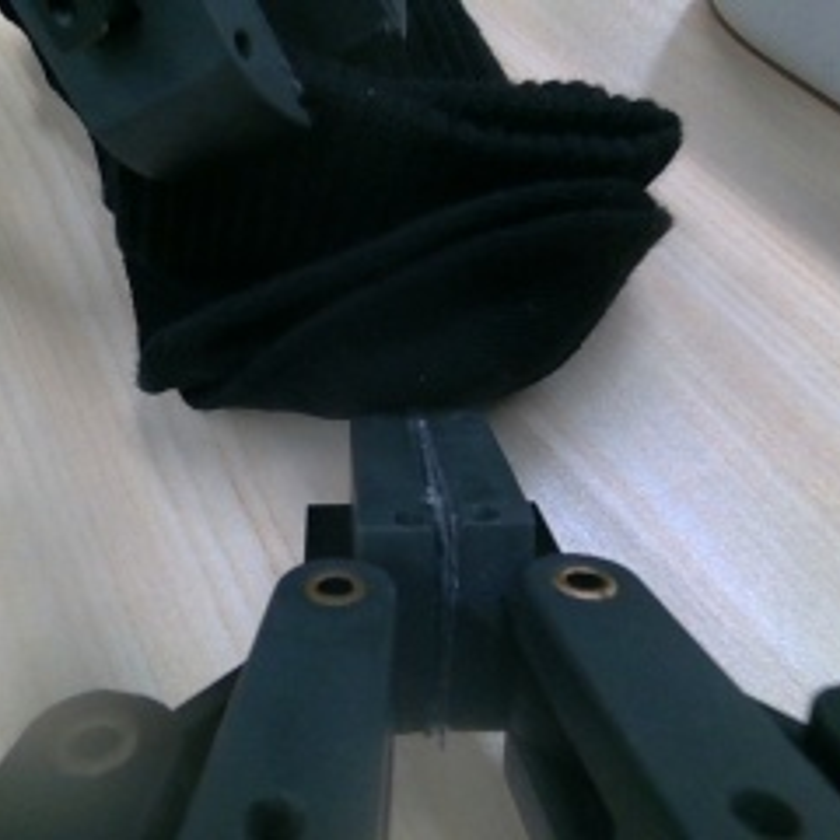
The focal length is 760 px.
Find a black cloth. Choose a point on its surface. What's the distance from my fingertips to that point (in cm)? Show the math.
Where the fingertips would meet: pixel (405, 463), depth ≈ 11.2 cm
Black cloth: pixel (379, 271), depth ≈ 10.1 cm
Forward = object depth - fingertip depth = 10.1 - 11.2 = -1.1 cm
Right of the fingertips ≈ -0.4 cm
Down from the fingertips ≈ -2.6 cm
Straight-line distance = sqrt(forward^2 + right^2 + down^2) = sqrt((-1.1)^2 + (-0.4)^2 + (-2.6)^2) = 2.9 cm
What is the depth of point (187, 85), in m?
0.075
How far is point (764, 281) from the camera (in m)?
0.127
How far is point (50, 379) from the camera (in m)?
0.133
